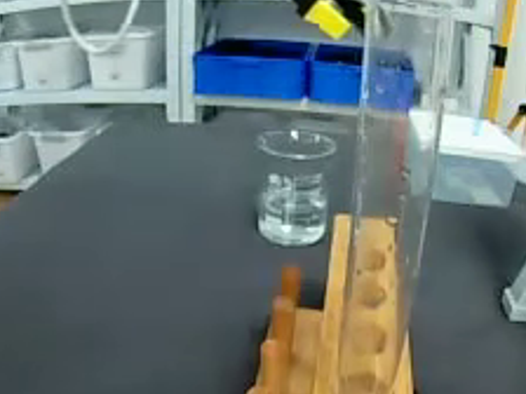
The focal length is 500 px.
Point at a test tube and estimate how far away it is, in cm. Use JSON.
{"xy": [405, 85], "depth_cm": 10.6}
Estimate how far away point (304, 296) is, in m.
0.36
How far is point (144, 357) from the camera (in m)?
0.29
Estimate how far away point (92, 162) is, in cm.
56.6
